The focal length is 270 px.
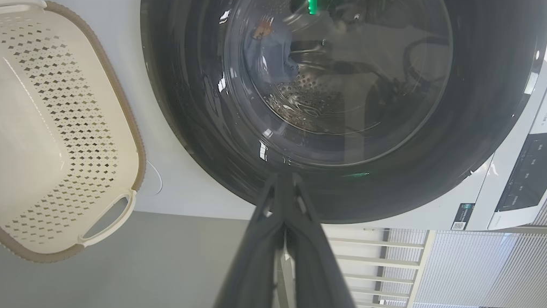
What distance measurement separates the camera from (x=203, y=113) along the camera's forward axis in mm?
369

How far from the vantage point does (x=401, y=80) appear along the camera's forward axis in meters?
0.318

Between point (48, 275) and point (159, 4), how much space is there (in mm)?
448

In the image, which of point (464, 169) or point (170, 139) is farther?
point (170, 139)

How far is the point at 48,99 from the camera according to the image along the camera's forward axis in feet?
1.385

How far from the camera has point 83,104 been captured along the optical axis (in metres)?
0.422

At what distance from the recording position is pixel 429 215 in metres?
0.424

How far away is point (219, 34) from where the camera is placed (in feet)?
1.077

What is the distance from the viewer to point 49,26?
337 mm

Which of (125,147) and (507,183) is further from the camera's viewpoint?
(125,147)

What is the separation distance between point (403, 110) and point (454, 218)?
21.9cm

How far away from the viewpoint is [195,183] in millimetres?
502

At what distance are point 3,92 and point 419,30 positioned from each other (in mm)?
566

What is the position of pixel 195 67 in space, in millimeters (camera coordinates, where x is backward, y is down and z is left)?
(-338, -110, 100)

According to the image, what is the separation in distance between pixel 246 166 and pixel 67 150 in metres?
0.312

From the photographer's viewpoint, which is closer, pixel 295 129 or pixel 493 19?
pixel 493 19

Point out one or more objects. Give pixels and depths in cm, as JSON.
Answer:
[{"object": "door", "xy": [486, 52], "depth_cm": 25.4}]

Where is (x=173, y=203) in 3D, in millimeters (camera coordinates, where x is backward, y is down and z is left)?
(-547, 98, 195)
